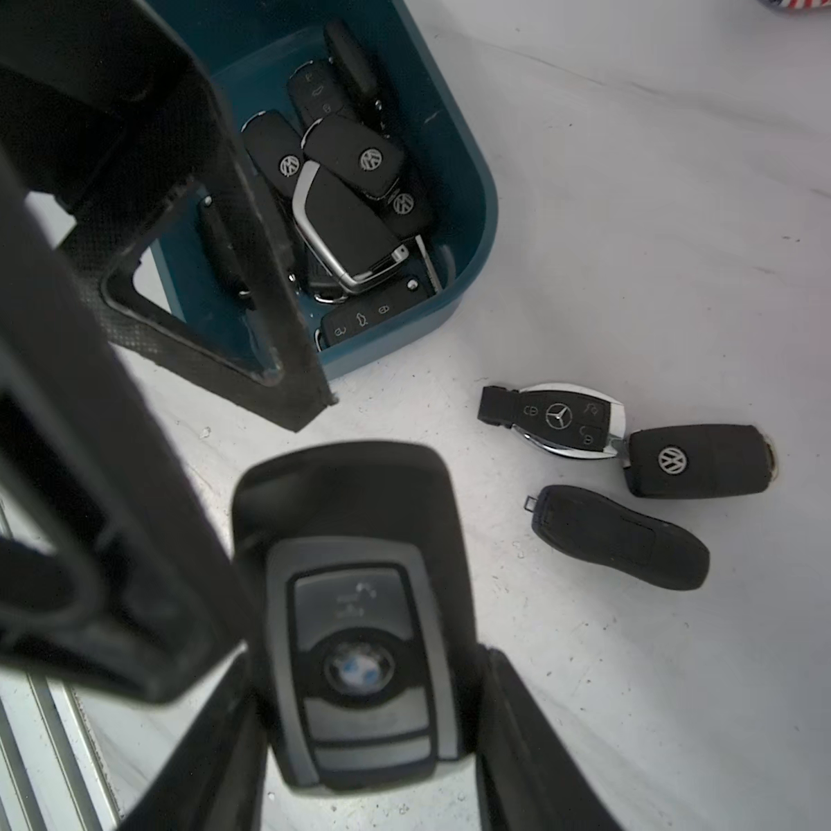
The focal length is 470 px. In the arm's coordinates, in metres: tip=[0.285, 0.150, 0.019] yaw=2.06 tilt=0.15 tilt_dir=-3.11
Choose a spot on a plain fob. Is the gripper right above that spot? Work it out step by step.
Plain fob: pixel (584, 523)
Going straight down, the gripper lands at: (374, 681)
Gap right in the picture ≈ 0.117 m
Gap up in the picture ≈ -0.048 m, ignoring height (the point only appears above the landing spot because of the viewpoint)
Picture right, in the arm's axes = (cos(yaw), sin(yaw)) = (cos(2.06), sin(2.06)) = (-0.470, 0.883)
Picture up, in the arm's axes = (-sin(yaw), cos(yaw)) = (-0.883, -0.470)
Move = gap right × picture right + gap up × picture up = 0.117 × (-0.470, 0.883) + (-0.048) × (-0.883, -0.470) = (-0.013, 0.126) m
Target = tip + move = (0.285, 0.150) + (-0.013, 0.126) = (0.272, 0.276) m
Distance to move = √((-0.013)² + 0.126²) = 0.127 m
Lined up (within 0.02 m)? 0.127 ≥ 0.02, so no
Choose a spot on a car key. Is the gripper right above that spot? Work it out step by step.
Car key: pixel (570, 420)
Going straight down, the gripper lands at: (374, 681)
Gap right in the picture ≈ 0.114 m
Gap up in the picture ≈ -0.003 m
Picture right, in the arm's axes = (cos(yaw), sin(yaw)) = (cos(2.06), sin(2.06)) = (-0.470, 0.883)
Picture up, in the arm's axes = (-sin(yaw), cos(yaw)) = (-0.883, -0.470)
Move = gap right × picture right + gap up × picture up = 0.114 × (-0.470, 0.883) + (-0.003) × (-0.883, -0.470) = (-0.051, 0.102) m
Target = tip + move = (0.285, 0.150) + (-0.051, 0.102) = (0.234, 0.252) m
Distance to move = √((-0.051)² + 0.102²) = 0.114 m
Lined up (within 0.02 m)? 0.114 ≥ 0.02, so no
